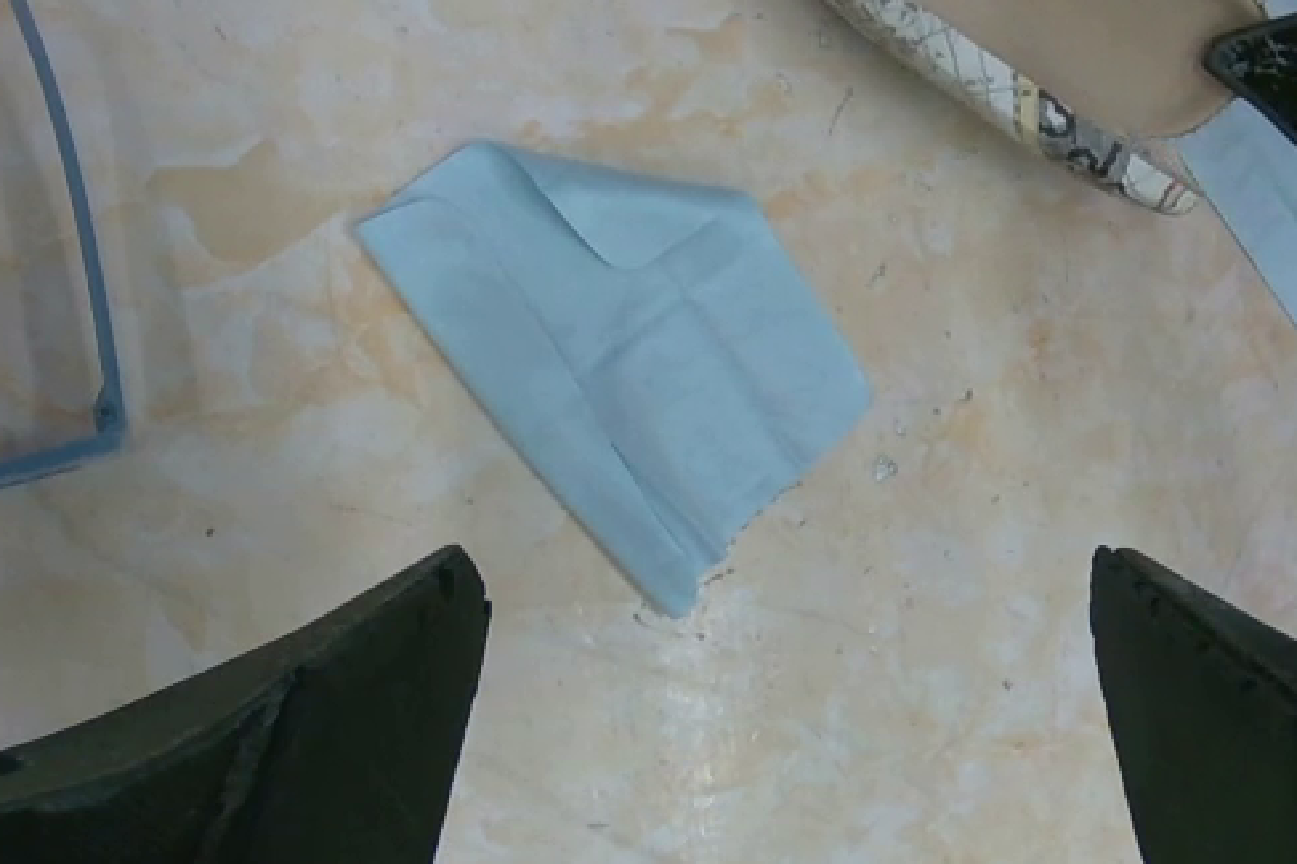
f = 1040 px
> Test: the light blue cloth seen at (x=620, y=352) width greater than 66 millimeters?
Yep
> Work out how far the light blue cloth seen at (x=620, y=352) is from the camera's viewpoint. I need it in mm.
303 millimeters
